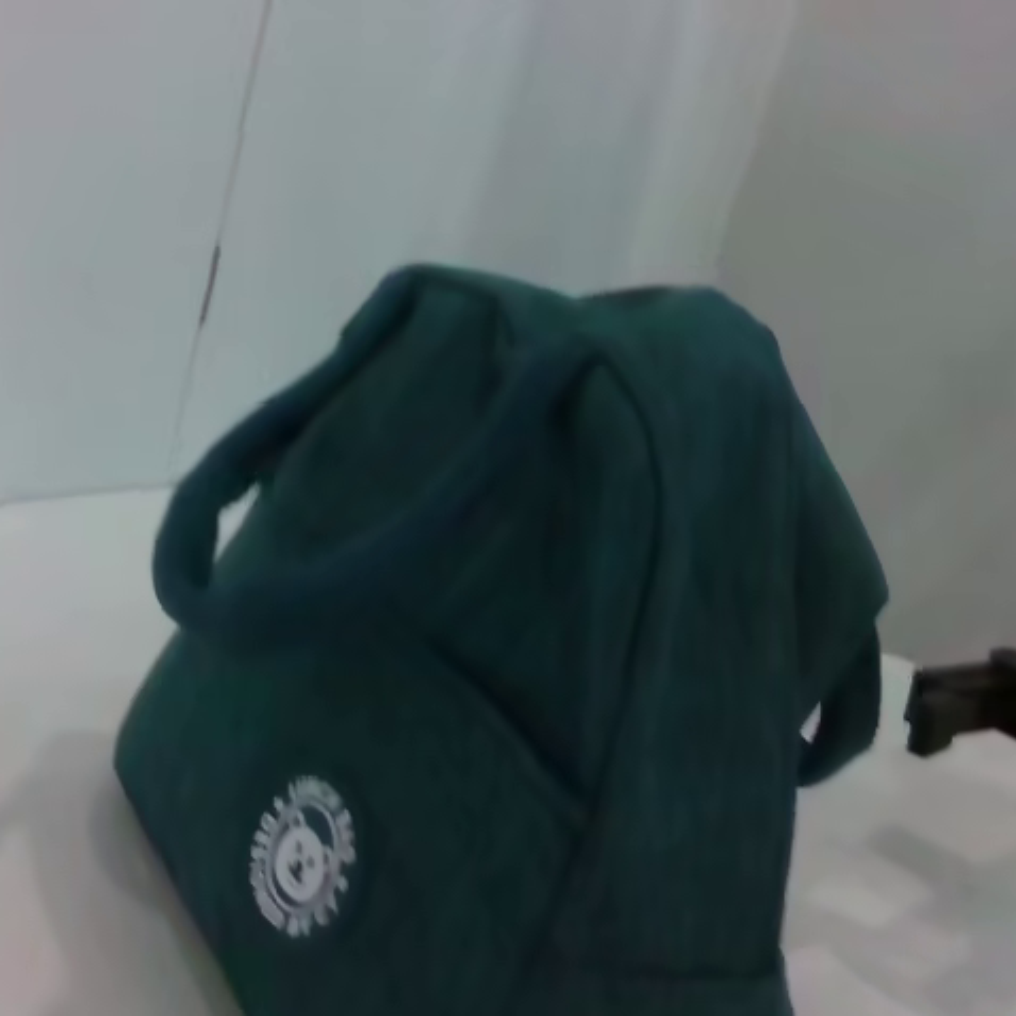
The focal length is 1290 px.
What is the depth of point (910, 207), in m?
1.415
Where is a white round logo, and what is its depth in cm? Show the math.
Position in the image: (302, 864)
Edge pixels: (282, 931), (322, 781)
Apparent span = sqrt((322 - 282)^2 + (931 - 781)^2) = 155 px
Real span ≈ 3.8 cm
Depth = focal length * real span / apparent span = 1290 * 3.8 / 155 = 31.6 cm
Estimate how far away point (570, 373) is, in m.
0.271
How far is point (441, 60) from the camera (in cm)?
84.7
